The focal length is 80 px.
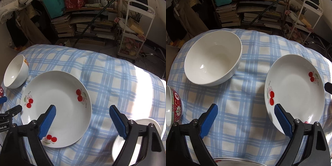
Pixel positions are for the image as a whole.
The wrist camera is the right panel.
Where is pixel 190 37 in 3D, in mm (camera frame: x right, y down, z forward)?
(-639, -510, 579)

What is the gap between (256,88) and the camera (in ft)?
0.546

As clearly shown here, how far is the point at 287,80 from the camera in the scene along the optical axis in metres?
0.168

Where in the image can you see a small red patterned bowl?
(172, 106)

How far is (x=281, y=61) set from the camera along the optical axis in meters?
0.155

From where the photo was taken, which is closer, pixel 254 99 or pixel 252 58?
pixel 254 99

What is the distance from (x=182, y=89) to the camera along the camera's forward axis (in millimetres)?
173

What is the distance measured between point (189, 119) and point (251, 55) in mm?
235

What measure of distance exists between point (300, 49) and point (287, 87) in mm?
158

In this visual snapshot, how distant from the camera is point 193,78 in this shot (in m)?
0.133

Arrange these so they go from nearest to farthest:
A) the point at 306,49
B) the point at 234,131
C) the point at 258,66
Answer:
the point at 234,131 < the point at 258,66 < the point at 306,49

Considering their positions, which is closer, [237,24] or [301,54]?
[301,54]

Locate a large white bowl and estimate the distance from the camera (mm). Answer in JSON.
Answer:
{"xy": [214, 57], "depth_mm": 191}

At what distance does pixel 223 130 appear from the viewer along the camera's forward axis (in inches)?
5.62

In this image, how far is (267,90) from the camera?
0.451 ft

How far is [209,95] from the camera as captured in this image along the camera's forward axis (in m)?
0.165

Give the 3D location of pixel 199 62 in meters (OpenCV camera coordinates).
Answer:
(-0.126, -0.051, 0.168)

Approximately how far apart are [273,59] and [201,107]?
20.9cm
